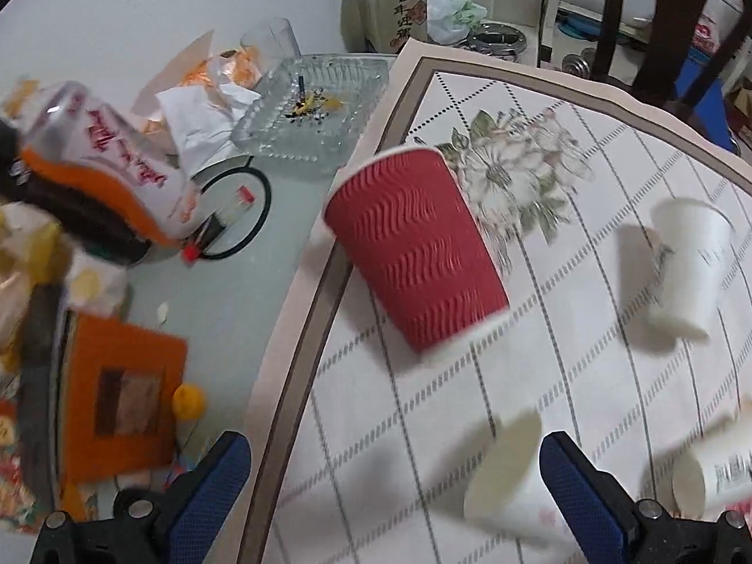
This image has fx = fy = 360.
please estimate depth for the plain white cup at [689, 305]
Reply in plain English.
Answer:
From the viewpoint of this photo, the plain white cup at [689, 305] is 6.5 inches away.
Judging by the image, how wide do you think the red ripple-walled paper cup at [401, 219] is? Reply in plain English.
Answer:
The red ripple-walled paper cup at [401, 219] is approximately 2.7 inches in width.
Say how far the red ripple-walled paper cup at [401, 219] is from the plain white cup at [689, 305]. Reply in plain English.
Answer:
The segment joining the red ripple-walled paper cup at [401, 219] and the plain white cup at [689, 305] has a length of 7.3 inches.
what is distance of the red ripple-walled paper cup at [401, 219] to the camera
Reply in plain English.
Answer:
The red ripple-walled paper cup at [401, 219] sits 6.8 inches from the camera.
